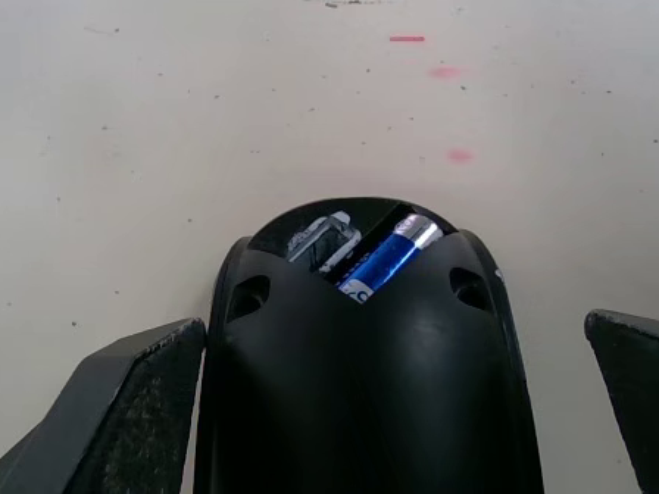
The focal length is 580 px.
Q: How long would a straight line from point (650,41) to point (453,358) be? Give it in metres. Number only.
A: 0.143
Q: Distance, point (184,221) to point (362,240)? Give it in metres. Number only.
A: 0.051
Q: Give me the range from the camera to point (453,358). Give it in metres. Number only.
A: 0.102
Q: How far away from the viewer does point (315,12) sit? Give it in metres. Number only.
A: 0.197
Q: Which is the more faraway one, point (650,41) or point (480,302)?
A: point (650,41)
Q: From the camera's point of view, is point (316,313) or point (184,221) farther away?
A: point (184,221)
